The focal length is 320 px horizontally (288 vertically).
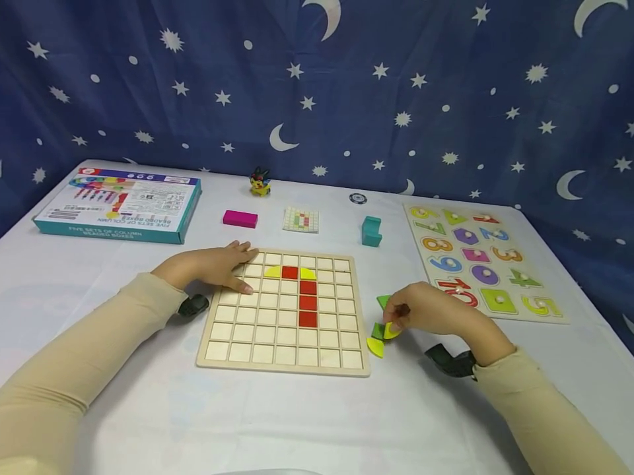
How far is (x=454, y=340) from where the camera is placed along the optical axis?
1.441 feet

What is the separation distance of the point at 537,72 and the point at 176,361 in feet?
2.530

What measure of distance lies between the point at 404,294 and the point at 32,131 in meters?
0.694

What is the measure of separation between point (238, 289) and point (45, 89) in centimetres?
51.4

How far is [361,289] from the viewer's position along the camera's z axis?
515 millimetres

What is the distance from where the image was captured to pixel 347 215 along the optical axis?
66.0cm

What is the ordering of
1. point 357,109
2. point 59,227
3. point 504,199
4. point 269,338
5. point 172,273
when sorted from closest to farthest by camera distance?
point 172,273 < point 269,338 < point 59,227 < point 357,109 < point 504,199

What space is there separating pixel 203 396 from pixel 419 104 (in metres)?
0.630

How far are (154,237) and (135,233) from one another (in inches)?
1.22

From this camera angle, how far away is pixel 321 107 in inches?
23.03

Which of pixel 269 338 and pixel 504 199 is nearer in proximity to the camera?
pixel 269 338

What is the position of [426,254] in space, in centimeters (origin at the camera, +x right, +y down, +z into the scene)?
(20.4, 3.6, 60.7)

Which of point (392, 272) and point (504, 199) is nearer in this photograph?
point (392, 272)

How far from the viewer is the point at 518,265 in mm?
629

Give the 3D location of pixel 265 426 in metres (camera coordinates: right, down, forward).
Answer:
(-0.057, 0.232, 0.345)

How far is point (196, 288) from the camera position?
0.438 metres

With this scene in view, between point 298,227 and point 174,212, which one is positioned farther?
point 298,227

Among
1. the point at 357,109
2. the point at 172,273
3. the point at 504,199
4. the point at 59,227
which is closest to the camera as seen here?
the point at 172,273

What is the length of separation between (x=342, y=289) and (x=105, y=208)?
1.383 ft

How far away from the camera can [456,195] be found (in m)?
0.777

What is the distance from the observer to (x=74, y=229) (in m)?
0.479

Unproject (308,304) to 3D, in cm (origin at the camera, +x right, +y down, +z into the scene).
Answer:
(-1.4, 11.1, 47.4)

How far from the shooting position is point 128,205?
20.46 inches
